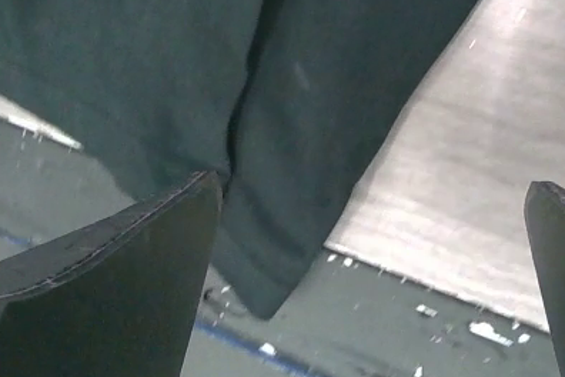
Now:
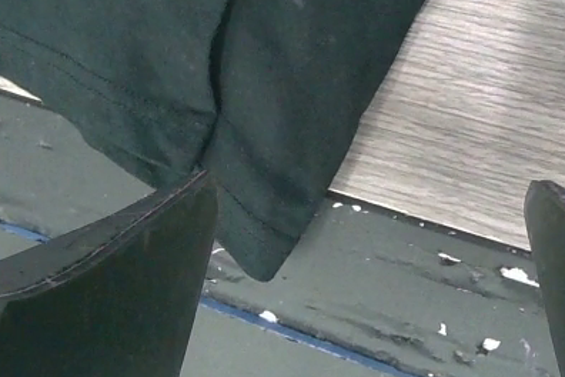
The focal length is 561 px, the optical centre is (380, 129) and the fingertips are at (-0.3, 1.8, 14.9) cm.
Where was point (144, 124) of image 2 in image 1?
[169, 178]
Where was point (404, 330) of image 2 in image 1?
[384, 371]
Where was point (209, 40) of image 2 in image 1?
[228, 113]
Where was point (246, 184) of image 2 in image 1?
[253, 236]
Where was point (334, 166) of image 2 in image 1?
[330, 225]
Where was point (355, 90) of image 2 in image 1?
[351, 162]
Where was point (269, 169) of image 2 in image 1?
[274, 225]
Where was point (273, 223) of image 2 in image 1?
[275, 270]
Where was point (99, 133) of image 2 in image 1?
[129, 181]
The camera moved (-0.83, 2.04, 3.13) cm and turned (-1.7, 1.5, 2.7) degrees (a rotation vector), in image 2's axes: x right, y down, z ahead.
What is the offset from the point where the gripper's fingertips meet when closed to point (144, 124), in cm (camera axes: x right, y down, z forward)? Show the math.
In image 1: (169, 178)
Lens distortion: small
Without the rotation = (169, 178) rotated by (1.7, -1.5, -2.7) degrees = (155, 172)
Shift in y = 172 − 124 = 48 px
Pixels from centre = 172 − 129 = 43 px
Depth = (focal length × move down − pixels from centre × move ahead) ÷ shift = (561 × 2.04 − 43 × 3.13) ÷ 48 = (1144.44 − 134.59) ÷ 48 = 1009.85 ÷ 48 = 21.0 cm
Right of the camera = (x − centre x) × depth ÷ focal length = (144 − 380) × 21.0 ÷ 561 = -8.8 cm
Down from the camera = (y − centre y) × depth ÷ focal length = (124 − 129) × 21.0 ÷ 561 = -0.2 cm
From the fingertips = (right, down, depth) − fingertips = (-8.8, -0.2, 21.0) − (-0.3, 1.8, 14.9) = (-8.5, -2.0, 6.1) cm
Is that point where the fingertips would close? no
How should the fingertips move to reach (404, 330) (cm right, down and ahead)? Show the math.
In image 1: (384, 371)
Lens distortion: small
Without the rotation = (384, 371) rotated by (1.7, -1.5, -2.7) degrees = (380, 351)
Shift in x = 380 − 404 = -24 px
Pixels from centre = 380 − 380 = 0 px
Depth = (focal length × move right − pixels from centre × move ahead) ÷ shift = (561 × (-0.83) − 0 × 3.13) ÷ (-24) = (-465.63 − 0) ÷ (-24) = -465.63 ÷ (-24) = 19.4 cm
Right of the camera = (x − centre x) × depth ÷ focal length = (404 − 380) × 19.4 ÷ 561 = 0.8 cm
Down from the camera = (y − centre y) × depth ÷ focal length = (330 − 129) × 19.4 ÷ 561 = 7.0 cm
From the fingertips = (right, down, depth) − fingertips = (0.8, 7.0, 19.4) − (-0.3, 1.8, 14.9) = (1.1, 5.2, 4.5) cm
Is that point where the fingertips would close? no
